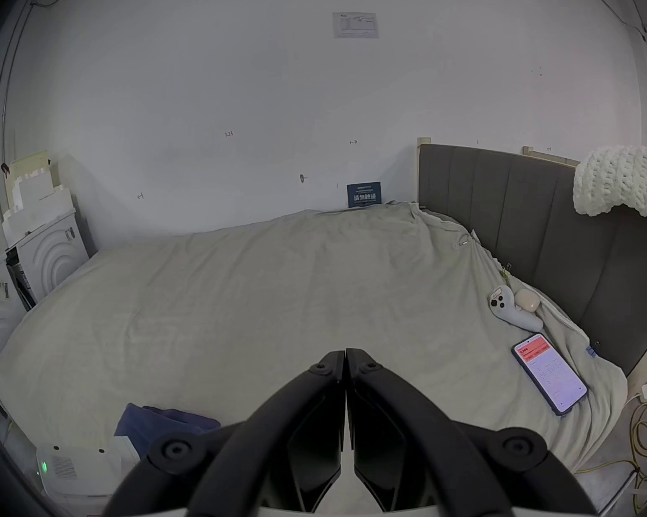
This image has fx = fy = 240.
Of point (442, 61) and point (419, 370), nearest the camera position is point (419, 370).
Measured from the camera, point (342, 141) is 1089mm away.
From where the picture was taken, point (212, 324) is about 516mm away.
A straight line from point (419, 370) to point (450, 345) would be 81mm long.
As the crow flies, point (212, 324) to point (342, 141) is 993mm.
